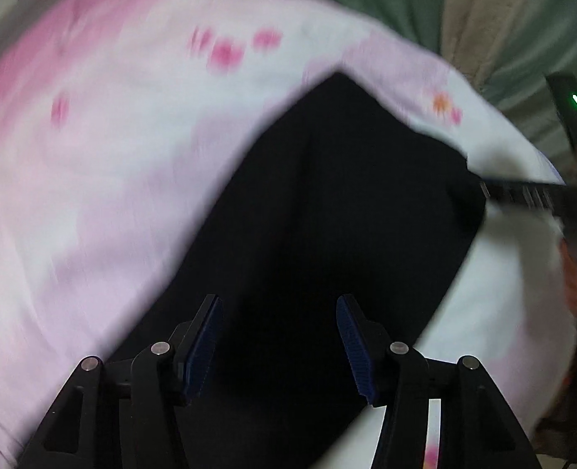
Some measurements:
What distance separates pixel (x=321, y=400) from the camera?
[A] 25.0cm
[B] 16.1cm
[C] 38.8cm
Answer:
[B] 16.1cm
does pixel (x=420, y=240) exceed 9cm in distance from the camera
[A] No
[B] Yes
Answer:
[B] Yes
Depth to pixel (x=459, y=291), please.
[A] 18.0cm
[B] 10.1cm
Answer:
[A] 18.0cm
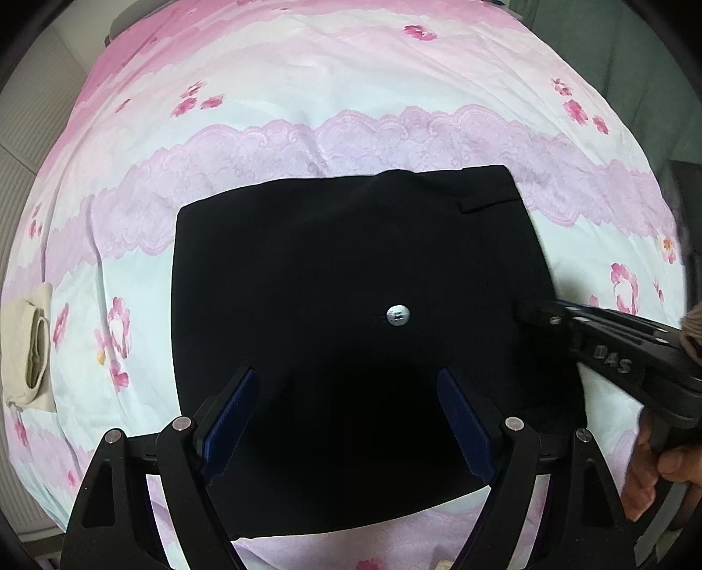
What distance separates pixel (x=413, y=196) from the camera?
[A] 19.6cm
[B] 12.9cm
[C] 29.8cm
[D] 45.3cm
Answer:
[A] 19.6cm
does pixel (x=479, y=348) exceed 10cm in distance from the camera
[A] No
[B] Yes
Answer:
[B] Yes
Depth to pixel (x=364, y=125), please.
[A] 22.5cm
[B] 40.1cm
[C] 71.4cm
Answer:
[A] 22.5cm
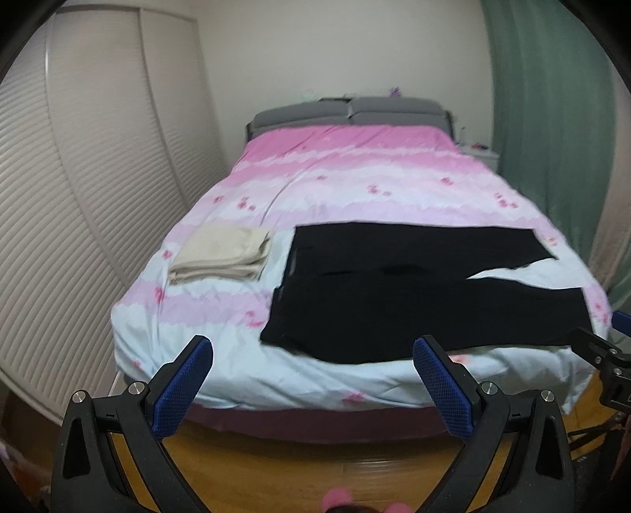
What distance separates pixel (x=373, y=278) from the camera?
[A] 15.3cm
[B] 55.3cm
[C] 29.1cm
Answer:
[B] 55.3cm
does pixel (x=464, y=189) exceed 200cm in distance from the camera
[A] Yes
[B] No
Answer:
[B] No
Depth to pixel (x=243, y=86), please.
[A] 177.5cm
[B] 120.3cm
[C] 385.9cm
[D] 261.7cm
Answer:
[A] 177.5cm
